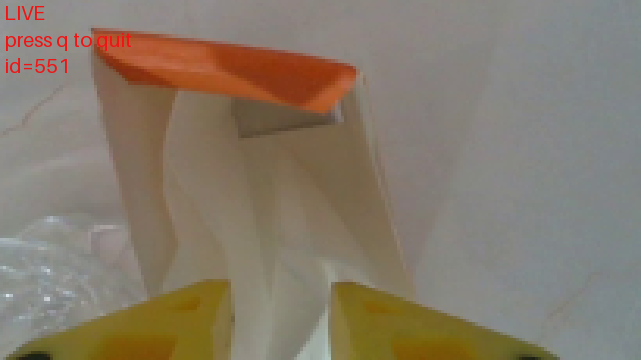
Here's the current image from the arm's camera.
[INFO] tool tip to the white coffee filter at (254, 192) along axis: 11.7cm
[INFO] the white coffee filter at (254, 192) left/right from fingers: 1.2cm to the left
